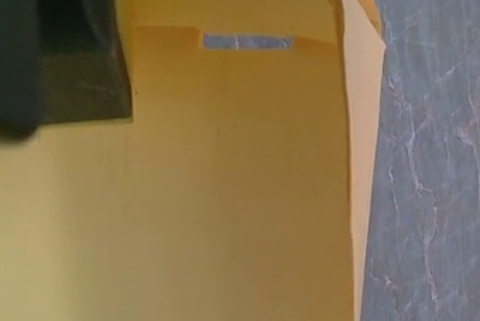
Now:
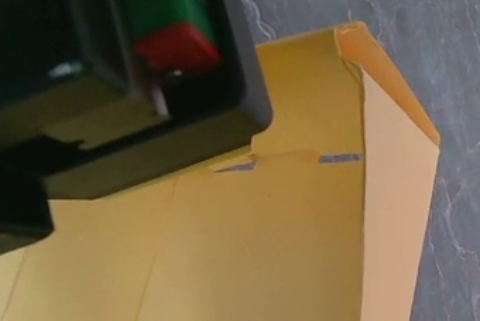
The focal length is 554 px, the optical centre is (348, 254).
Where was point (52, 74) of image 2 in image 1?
moved
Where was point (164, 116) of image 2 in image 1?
moved
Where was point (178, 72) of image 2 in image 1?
moved
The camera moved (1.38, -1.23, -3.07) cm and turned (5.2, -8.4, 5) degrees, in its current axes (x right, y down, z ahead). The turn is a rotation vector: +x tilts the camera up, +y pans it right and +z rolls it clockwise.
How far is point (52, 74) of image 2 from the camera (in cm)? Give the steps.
In image 1: it moved, so can't triangulate
Depth by eye ≈ 4.2 cm
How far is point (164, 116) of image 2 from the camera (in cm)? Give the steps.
In image 1: it moved, so can't triangulate
Depth by eye ≈ 5.3 cm
